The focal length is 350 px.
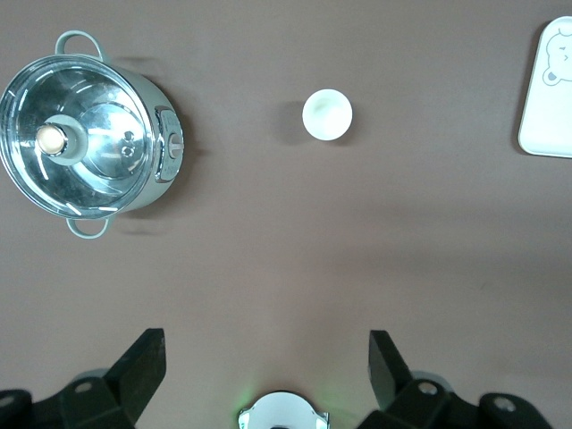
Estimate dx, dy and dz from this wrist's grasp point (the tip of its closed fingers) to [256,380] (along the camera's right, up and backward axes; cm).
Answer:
(-5.8, -27.8, -56.0)

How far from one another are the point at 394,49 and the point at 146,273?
621mm

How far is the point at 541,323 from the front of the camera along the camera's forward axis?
67.0 cm

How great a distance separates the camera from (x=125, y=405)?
0.12 metres

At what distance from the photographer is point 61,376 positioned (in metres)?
0.74

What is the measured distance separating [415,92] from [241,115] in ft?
1.01

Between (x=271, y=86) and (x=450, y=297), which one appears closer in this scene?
(x=271, y=86)

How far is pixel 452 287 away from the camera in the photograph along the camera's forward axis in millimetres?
665

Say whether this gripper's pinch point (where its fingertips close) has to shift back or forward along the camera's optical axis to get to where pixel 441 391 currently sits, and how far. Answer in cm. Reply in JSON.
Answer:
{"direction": "back", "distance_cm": 6.0}

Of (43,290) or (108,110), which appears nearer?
(108,110)

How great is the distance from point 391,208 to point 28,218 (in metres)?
0.71

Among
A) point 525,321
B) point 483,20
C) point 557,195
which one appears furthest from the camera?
point 525,321

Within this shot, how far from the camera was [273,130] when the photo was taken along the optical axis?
2.051ft

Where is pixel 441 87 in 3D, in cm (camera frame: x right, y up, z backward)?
(26.6, 22.8, -59.7)

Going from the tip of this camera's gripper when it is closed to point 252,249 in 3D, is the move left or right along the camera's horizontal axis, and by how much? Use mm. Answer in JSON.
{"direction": "left", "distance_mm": 60}

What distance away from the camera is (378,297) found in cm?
67.6

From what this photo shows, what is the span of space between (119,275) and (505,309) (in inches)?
30.14

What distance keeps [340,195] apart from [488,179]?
0.883 ft

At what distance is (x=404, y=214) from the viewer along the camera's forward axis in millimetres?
642

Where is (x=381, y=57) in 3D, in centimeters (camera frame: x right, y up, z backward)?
(15.9, 27.7, -59.3)

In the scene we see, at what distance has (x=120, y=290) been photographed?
0.70 metres

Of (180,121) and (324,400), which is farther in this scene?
(324,400)

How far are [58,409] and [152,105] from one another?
1.627 ft

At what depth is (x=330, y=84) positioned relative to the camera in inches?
23.83

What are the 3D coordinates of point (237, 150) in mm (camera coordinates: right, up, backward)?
(-94, 124, -635)

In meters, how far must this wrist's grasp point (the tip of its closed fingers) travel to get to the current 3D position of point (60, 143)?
0.45

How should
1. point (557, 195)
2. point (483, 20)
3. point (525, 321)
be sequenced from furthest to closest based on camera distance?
point (525, 321) → point (557, 195) → point (483, 20)
